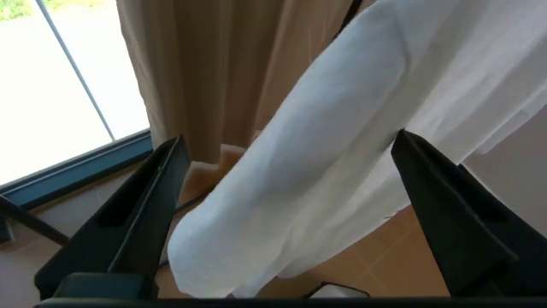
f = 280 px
1. camera distance: point x=141, y=74 less than point x=490, y=172?
Yes.
2. Judging from the image, how far is point x=171, y=121 from point x=101, y=159? A rough figure will do. Say it as you would aloud.
Fifty-nine centimetres.
3. From this vantage point, how far off is point x=85, y=180? A rough figure will do. Say it as you would aloud.
One hundred twenty centimetres.
